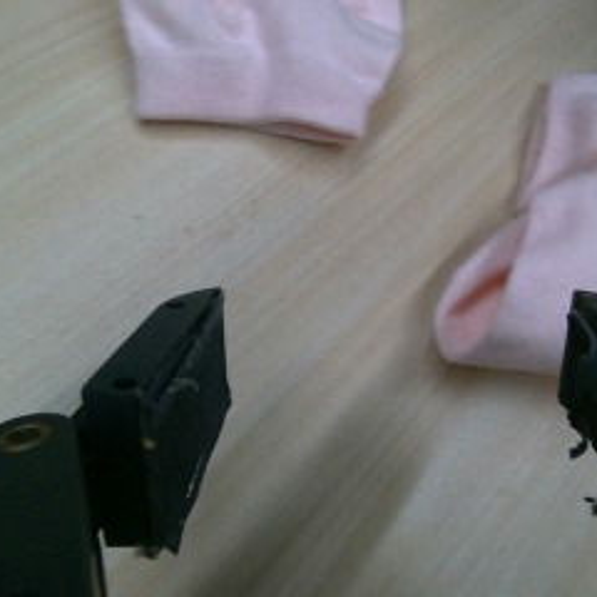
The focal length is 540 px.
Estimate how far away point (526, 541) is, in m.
0.129
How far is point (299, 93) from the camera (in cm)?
14.9
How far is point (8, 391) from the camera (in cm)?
11.5
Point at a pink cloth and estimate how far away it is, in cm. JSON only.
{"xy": [277, 65], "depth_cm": 14.9}
